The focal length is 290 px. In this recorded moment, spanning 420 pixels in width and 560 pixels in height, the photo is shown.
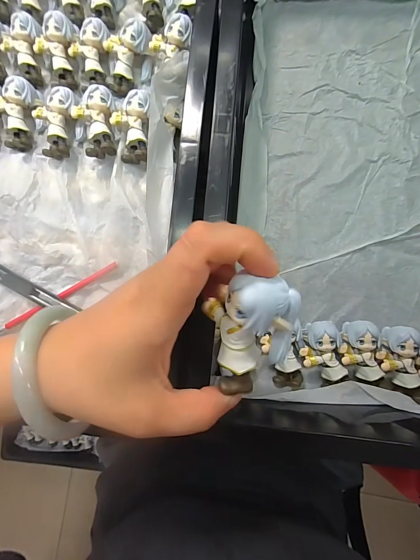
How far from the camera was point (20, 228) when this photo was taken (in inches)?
10.85

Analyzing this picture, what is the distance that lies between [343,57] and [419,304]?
10.10 inches

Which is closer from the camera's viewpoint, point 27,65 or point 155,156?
point 155,156

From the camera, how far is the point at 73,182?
0.912ft

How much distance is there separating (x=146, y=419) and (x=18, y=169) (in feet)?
0.926

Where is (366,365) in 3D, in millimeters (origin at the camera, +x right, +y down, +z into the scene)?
(136, 74, 249)

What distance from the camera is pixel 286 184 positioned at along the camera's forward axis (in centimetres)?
28.8

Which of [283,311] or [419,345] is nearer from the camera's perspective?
[283,311]

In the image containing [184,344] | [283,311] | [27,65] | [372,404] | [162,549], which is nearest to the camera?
[283,311]

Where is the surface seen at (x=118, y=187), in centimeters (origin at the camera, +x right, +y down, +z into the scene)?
(-8.3, -8.4, 26.1)

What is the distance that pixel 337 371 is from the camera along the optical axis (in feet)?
0.814

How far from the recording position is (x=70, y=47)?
0.273 m

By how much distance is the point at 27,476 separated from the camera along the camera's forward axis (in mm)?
1160

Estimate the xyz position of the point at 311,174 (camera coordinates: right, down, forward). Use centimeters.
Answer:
(10.2, -10.6, 28.6)

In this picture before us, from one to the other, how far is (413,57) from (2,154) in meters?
0.419

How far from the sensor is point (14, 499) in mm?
1108

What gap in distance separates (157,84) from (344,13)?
21.3 cm

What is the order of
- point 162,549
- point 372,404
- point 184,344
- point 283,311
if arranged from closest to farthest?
point 283,311 → point 184,344 → point 162,549 → point 372,404

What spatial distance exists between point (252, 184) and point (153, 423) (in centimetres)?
24.0

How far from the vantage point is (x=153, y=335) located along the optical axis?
0.115 meters

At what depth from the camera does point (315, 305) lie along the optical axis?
27.7 centimetres

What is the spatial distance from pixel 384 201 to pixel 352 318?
11.7 cm

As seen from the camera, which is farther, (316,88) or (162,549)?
(316,88)
